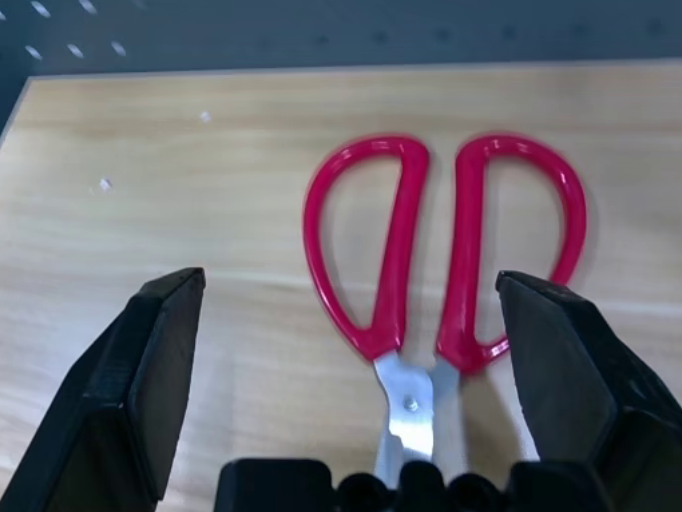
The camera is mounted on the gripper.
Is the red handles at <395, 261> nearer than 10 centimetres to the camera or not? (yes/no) No.
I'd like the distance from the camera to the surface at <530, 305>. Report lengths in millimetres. Around 114 millimetres.
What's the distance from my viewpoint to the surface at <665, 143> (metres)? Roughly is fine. About 0.18 metres from the camera.
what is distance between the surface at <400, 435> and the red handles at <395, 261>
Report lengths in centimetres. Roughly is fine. It comes to 5 centimetres.
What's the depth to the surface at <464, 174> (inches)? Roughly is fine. 7 inches, roughly.
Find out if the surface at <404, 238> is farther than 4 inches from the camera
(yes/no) Yes.
